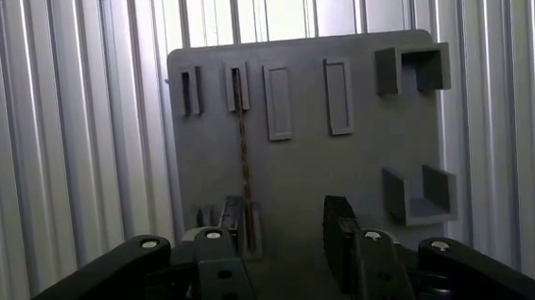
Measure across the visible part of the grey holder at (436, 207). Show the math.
True size ≈ 5.1 cm
Edge pixels: (384, 198), (455, 192)
Size in the image = √((455 - 384)² + (198 - 192)²) = 71 px
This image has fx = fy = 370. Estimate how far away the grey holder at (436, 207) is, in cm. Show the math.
Depth = focal length · true size / size in the image = 370 · 5.1 / 71 = 26.6 cm
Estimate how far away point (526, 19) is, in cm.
29.8
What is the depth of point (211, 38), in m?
0.29
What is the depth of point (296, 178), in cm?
29.1
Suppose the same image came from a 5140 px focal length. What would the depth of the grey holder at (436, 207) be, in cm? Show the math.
Depth = focal length · true size / size in the image = 5140 · 5.1 / 71 = 369.2 cm
